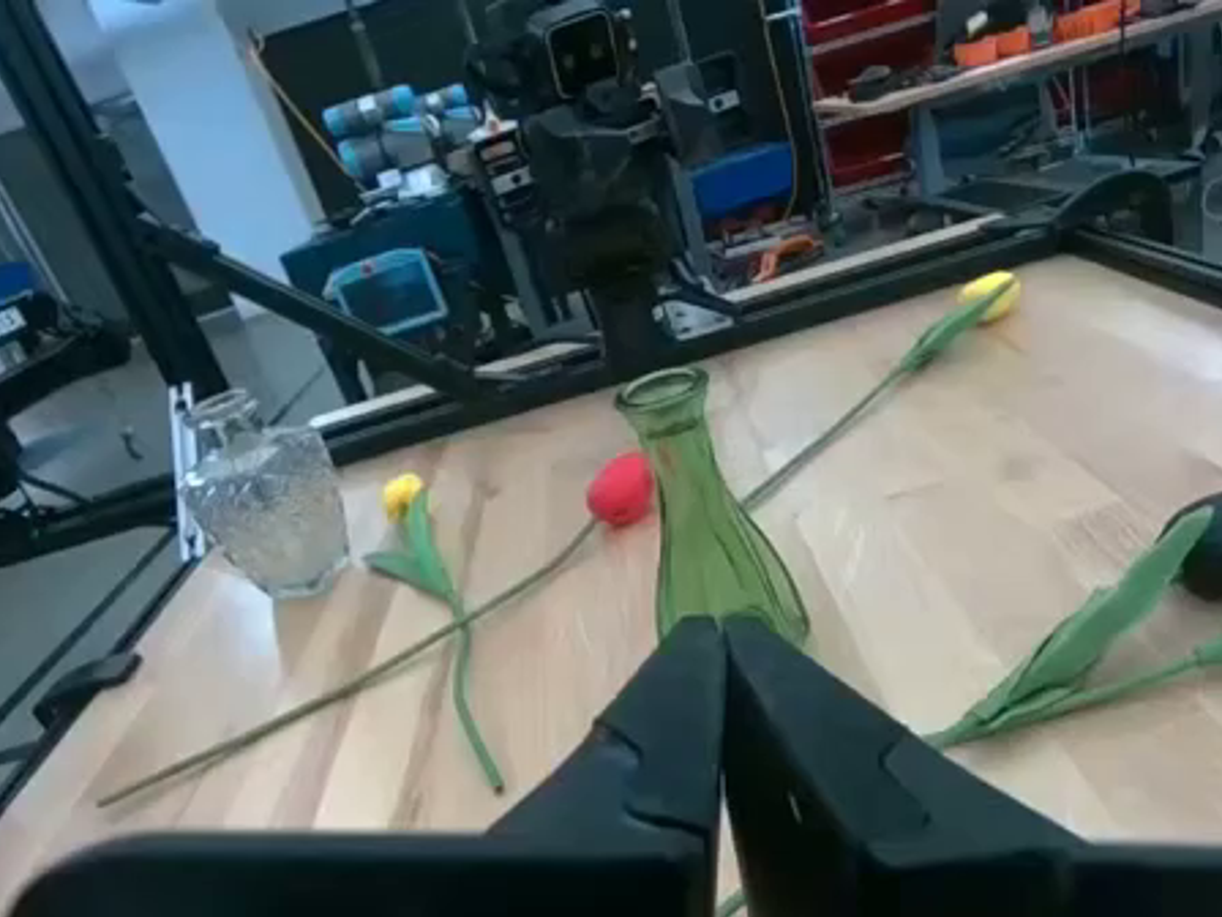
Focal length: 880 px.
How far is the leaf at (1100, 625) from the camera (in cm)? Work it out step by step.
Physical size ≈ 9.4 cm
Edge pixels: (1013, 708), (1210, 523)
Size in the image = √((1210 − 1013)² + (708 − 523)²) = 270 px
Distance from the camera = focal length × physical size / size in the image = 880 × 9.4 / 270 = 30.6 cm
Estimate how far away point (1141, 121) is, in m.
4.133
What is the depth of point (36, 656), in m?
2.634
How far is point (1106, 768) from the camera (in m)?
0.274
